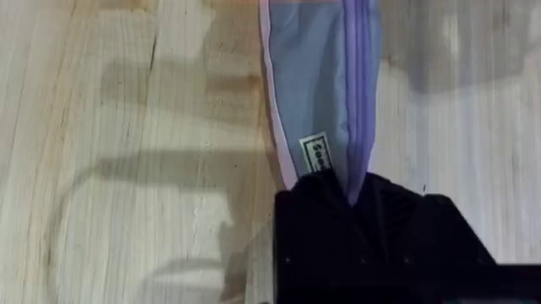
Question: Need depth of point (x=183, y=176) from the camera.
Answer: 24.7 centimeters

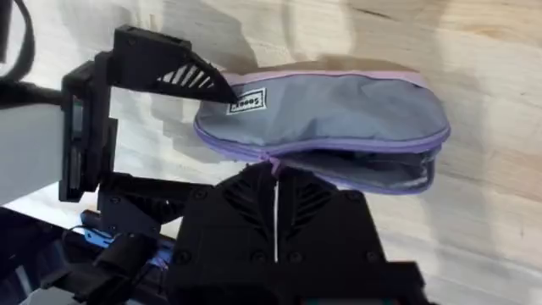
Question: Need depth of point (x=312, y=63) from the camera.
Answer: 30.1 centimeters

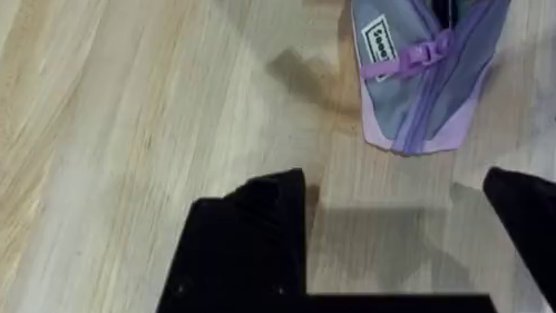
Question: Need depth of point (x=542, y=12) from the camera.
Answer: 29.1 centimeters

